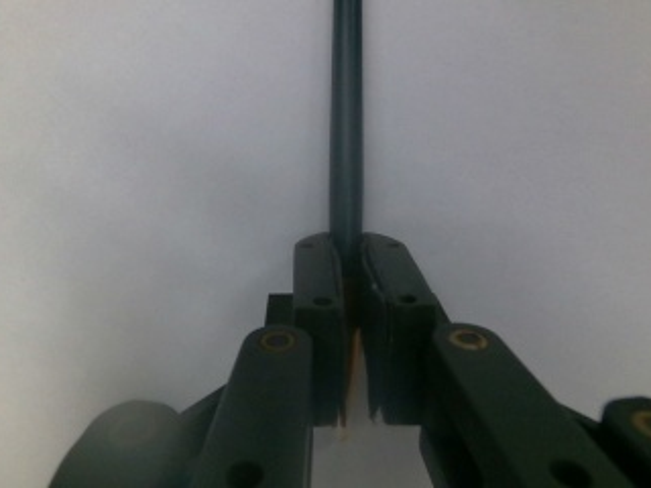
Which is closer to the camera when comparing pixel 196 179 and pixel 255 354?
pixel 255 354

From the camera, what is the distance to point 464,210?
0.110m

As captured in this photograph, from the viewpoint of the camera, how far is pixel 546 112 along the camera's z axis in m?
0.108

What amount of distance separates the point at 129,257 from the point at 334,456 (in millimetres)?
75

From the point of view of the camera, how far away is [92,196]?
110mm

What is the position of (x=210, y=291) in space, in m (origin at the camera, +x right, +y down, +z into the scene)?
(-0.030, 0.012, 0.112)

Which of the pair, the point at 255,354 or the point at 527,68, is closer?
the point at 255,354

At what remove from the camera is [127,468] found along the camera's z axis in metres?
0.048

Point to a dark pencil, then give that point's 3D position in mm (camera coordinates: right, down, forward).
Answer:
(344, 123), at (4, -28, 104)

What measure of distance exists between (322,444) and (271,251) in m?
0.052

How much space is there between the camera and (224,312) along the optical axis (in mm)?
113

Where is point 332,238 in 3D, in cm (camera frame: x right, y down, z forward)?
(0.1, -0.1, 9.8)

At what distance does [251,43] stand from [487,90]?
58 millimetres

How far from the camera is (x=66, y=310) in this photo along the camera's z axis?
11.3 centimetres

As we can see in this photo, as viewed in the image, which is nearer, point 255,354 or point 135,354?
point 255,354

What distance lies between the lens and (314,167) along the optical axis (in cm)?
10.9

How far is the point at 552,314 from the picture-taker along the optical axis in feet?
0.369

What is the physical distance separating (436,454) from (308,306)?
3.0 centimetres
